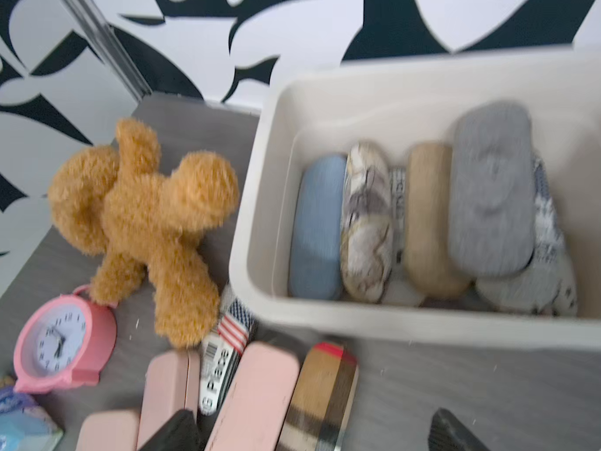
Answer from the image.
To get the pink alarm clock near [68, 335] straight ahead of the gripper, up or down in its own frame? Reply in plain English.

To aim directly at the pink alarm clock near [68, 335], the end effector must shift, in its own frame, down.

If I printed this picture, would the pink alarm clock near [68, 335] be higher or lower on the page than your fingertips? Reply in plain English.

The pink alarm clock near [68, 335] is higher in the picture.

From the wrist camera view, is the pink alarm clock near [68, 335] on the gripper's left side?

Yes

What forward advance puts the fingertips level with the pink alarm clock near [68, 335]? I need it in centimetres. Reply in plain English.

The along-axis distance from the fingertips to the pink alarm clock near [68, 335] works out to 22.4 centimetres.

